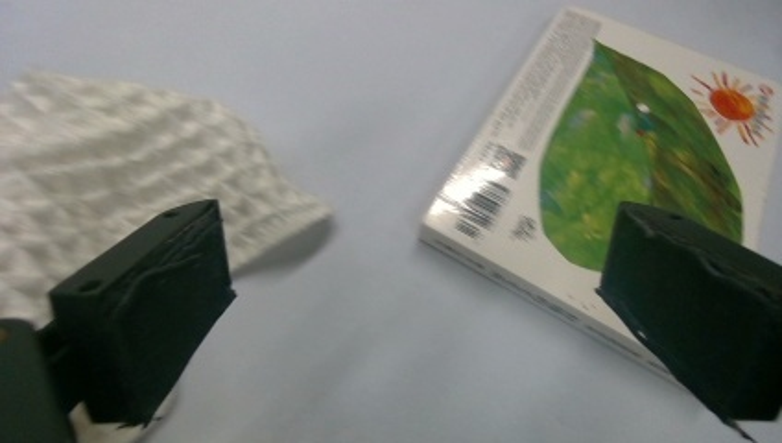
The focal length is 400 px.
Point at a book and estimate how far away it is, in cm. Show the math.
Position in the image: (627, 157)
Endpoints: (497, 106), (753, 248)
Span in the image = √((753 - 497)² + (248 - 106)²) = 293 px
Physical span ≈ 12.8 cm
Distance from the camera = focal length × physical span / span in the image = 400 × 12.8 / 293 = 17.5 cm
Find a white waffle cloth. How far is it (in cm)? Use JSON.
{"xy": [120, 167], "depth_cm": 16.5}
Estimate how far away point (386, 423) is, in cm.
15.2
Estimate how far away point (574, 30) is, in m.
0.232
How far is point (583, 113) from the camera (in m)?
0.201
